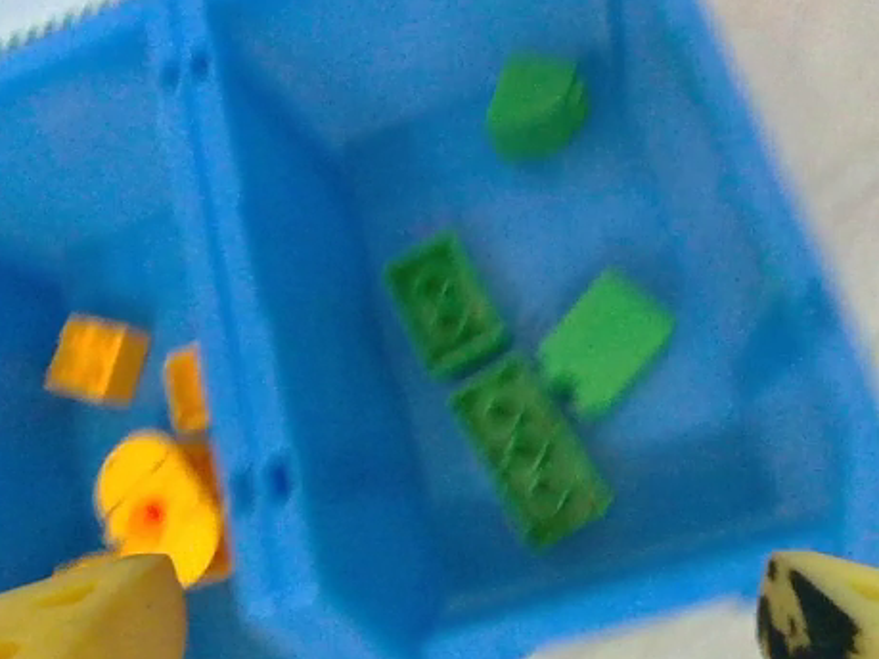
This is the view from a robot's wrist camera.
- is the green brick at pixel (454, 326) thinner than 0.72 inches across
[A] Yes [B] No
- [B]
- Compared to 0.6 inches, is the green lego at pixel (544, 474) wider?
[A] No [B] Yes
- [B]
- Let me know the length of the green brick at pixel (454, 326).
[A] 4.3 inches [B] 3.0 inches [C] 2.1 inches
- [C]
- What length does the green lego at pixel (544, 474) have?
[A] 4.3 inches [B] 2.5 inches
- [B]
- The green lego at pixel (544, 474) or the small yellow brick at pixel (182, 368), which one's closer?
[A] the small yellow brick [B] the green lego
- [B]
